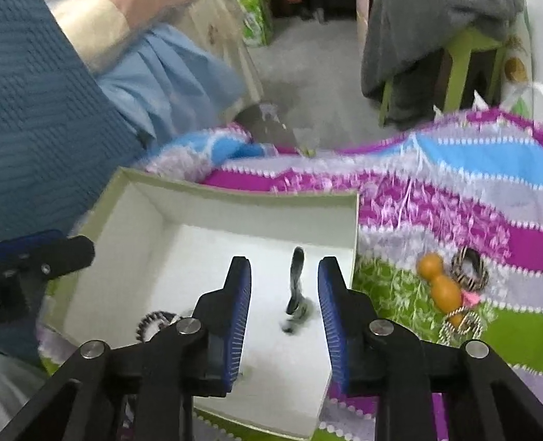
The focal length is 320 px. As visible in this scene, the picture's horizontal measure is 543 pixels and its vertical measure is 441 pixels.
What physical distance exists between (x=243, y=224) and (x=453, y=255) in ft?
0.740

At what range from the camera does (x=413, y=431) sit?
4.8 centimetres

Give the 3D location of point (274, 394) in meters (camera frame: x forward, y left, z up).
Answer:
(0.271, -0.002, -0.165)

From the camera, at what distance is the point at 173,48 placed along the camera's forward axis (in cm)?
50.1

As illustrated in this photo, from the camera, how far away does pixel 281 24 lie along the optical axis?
144.0 cm

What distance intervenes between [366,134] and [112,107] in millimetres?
793

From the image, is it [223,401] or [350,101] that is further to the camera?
[350,101]

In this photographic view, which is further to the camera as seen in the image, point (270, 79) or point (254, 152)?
point (270, 79)

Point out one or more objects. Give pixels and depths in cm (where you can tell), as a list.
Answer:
- box (137, 233): 34.7 cm
- blurred dark hair stick (297, 295): 29.5 cm
- striped cloth (516, 211): 30.6 cm
- zebra ring (469, 268)

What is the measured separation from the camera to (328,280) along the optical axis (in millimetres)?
107

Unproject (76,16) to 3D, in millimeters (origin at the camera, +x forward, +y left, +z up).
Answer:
(332, 292, 286)

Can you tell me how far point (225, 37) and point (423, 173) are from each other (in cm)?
63.9

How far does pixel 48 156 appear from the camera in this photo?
29.9 centimetres

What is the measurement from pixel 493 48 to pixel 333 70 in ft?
2.358

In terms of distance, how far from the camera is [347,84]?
3.623ft

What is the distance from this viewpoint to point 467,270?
0.289m

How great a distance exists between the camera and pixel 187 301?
33.8 centimetres

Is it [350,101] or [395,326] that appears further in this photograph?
[350,101]
